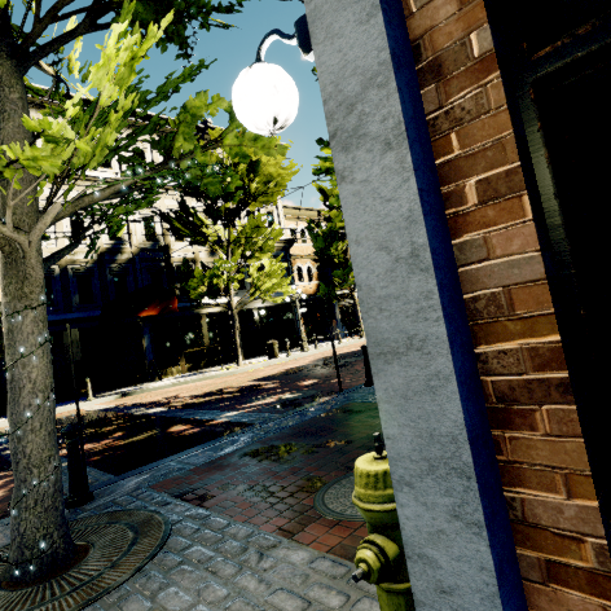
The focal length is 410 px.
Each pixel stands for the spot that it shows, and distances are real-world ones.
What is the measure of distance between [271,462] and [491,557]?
13.9ft

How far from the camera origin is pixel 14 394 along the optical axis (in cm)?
347

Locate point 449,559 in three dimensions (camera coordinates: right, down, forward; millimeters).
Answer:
(439, 763, 1289)

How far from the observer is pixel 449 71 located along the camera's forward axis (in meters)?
1.27

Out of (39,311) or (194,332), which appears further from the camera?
(194,332)

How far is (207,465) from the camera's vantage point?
5.55 metres

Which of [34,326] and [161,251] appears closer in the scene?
[34,326]

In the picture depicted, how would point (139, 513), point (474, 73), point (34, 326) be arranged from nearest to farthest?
point (474, 73) → point (34, 326) → point (139, 513)

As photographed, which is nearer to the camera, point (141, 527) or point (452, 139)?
point (452, 139)

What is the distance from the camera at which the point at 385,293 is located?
1356mm

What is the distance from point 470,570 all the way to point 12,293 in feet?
12.4

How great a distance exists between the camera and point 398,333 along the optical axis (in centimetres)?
134

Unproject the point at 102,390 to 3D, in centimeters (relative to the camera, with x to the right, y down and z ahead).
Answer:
(-976, 402, 2072)

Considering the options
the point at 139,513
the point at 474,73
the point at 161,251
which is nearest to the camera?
the point at 474,73

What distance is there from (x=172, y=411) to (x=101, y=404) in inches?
250

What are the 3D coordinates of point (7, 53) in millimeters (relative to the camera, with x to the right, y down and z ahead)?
(-2608, -2214, 3586)

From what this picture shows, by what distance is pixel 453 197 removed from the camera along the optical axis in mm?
1313

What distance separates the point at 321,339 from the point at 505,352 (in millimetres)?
29465

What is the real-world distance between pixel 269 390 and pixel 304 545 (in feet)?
29.2

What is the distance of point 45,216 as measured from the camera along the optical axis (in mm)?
2954

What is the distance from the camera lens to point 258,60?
1.86 m

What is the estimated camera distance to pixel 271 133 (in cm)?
190

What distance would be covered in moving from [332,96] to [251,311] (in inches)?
955
